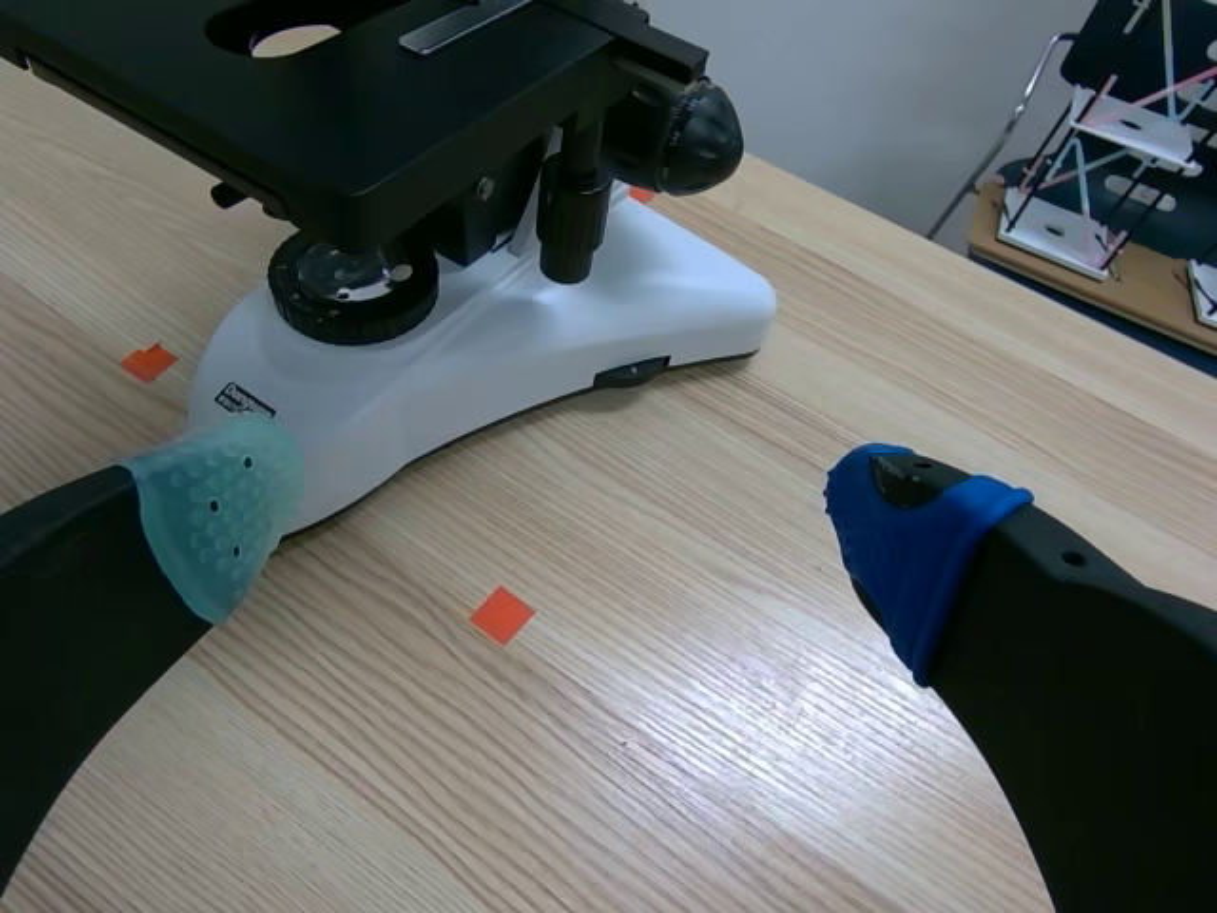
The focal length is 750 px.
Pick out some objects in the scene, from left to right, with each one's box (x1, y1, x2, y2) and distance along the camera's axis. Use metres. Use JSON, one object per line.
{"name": "orange square sticker", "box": [122, 344, 177, 382], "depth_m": 0.354}
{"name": "white and black stand", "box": [188, 194, 776, 531], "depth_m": 0.317}
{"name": "orange square sticker", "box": [472, 588, 534, 647], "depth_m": 0.309}
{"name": "black chair", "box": [928, 0, 1217, 261], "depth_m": 1.114}

